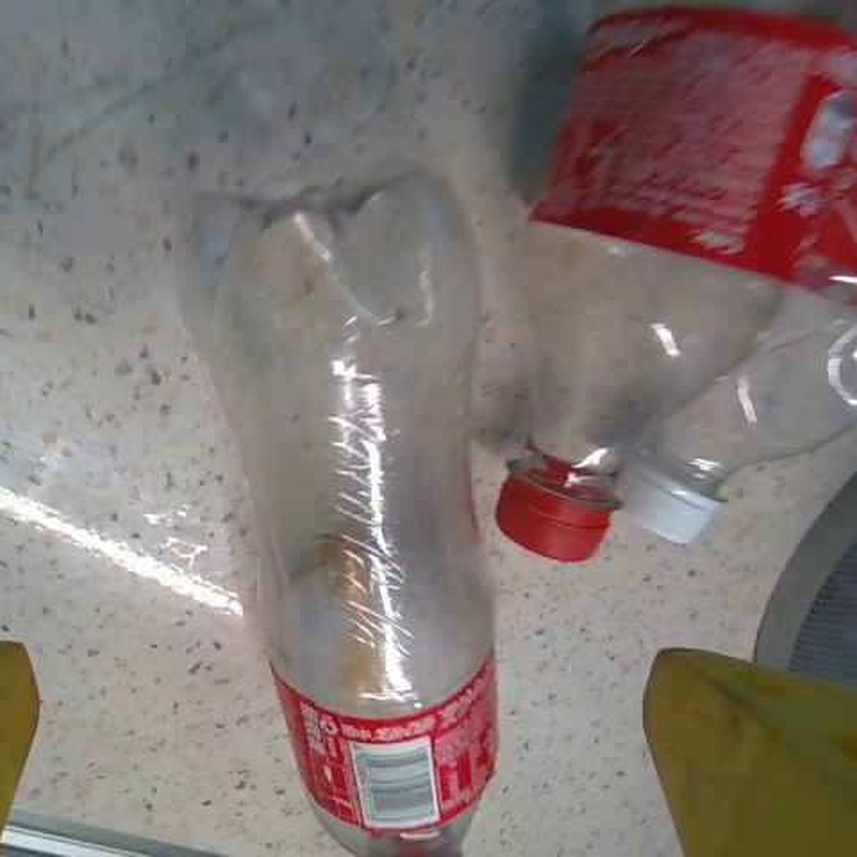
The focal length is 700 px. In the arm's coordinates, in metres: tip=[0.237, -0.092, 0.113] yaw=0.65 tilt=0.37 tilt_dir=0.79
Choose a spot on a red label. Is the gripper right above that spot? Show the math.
Red label: pixel (454, 756)
Spot straight below the gripper: (200, 412)
Offset right in the picture: about 0.046 m
Offset up in the picture: about -0.078 m
Picture right, in the arm's axes = (cos(yaw), sin(yaw)) = (cos(0.65), sin(0.65)) = (0.796, 0.605)
Picture up, in the arm's axes = (-sin(yaw), cos(yaw)) = (-0.605, 0.796)
Move = offset right * picture right + offset up * picture up = 0.046 * (0.796, 0.605) + (-0.078) * (-0.605, 0.796) = (0.084, -0.034) m
Target = tip + move = (0.237, -0.092) + (0.084, -0.034) = (0.321, -0.126) m
Distance to move = sqrt(0.084^2 + (-0.034)^2) = 0.091 m
Lined up (within 0.02 m)? 0.091 >= 0.02, so no
